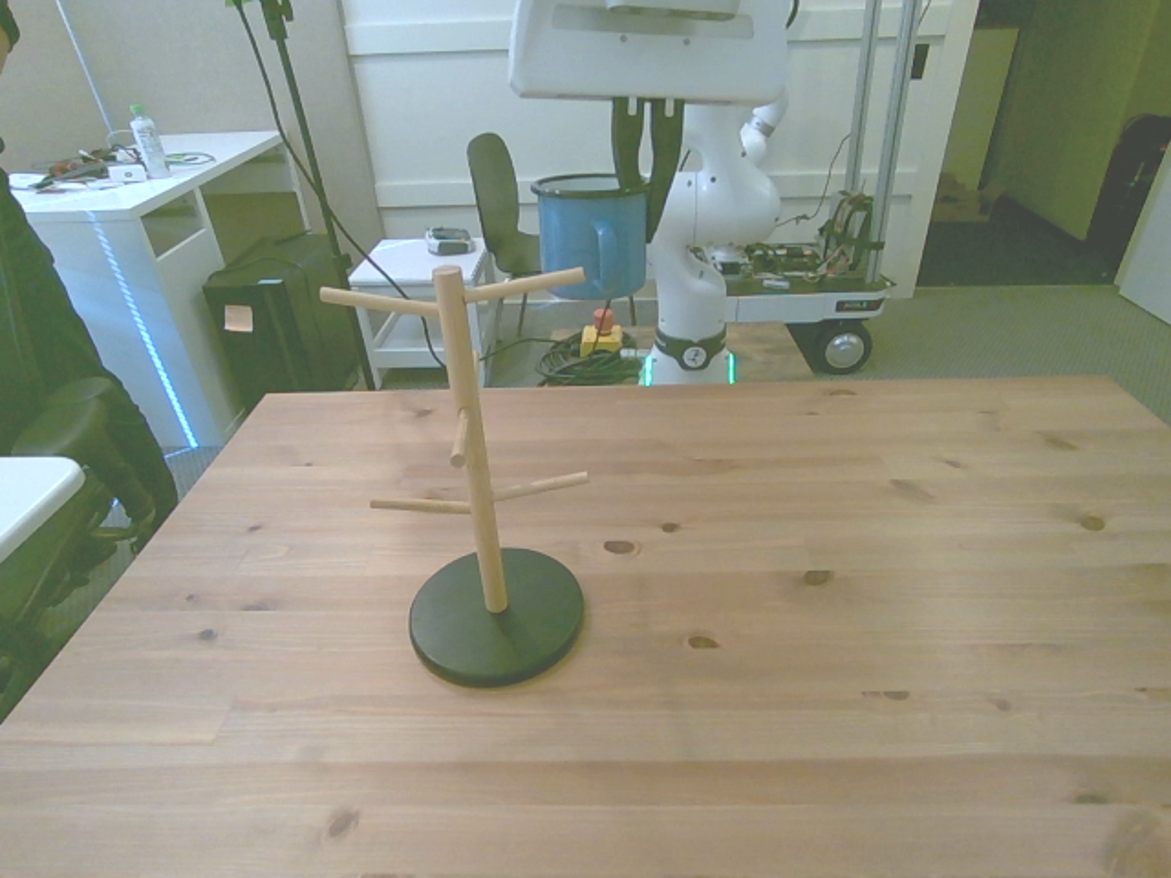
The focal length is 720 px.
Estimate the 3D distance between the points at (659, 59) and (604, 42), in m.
0.040
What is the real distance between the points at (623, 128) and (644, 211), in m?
0.059
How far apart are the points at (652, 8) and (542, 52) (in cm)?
8.1
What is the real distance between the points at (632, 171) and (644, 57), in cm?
7.4
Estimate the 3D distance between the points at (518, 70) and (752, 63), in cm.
16.6
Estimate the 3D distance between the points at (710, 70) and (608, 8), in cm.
8.2
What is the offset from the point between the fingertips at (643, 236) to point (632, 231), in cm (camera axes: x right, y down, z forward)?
-0.9, -0.3, -0.5
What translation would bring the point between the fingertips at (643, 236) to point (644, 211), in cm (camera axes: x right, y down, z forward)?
0.0, -1.5, -1.6
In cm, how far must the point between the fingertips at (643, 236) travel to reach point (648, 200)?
2.8
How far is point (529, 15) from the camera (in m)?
0.474
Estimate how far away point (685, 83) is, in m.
0.506
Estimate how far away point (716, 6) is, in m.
0.494
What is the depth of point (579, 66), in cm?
49.2
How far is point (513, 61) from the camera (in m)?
0.484
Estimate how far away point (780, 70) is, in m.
0.513
